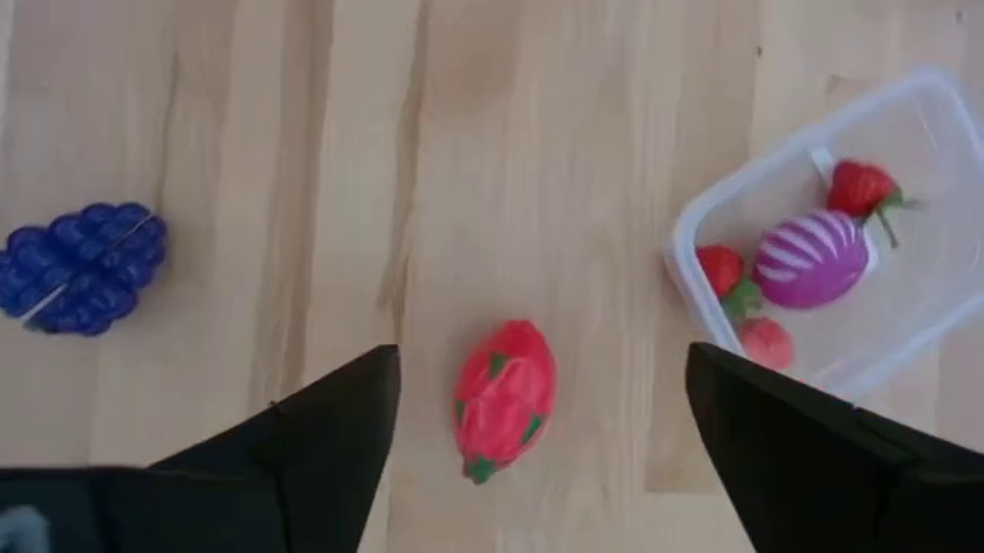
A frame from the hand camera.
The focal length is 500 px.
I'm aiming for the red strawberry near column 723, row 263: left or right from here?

right

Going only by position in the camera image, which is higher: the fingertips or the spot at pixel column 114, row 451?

The fingertips.

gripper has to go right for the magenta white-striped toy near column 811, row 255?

Yep.

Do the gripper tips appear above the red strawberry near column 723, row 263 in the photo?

Nope.

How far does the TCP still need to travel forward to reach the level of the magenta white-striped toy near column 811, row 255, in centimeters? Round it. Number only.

14

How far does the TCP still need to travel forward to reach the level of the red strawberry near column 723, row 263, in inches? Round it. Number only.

6

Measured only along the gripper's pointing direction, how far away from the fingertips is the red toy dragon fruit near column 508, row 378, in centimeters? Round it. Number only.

10

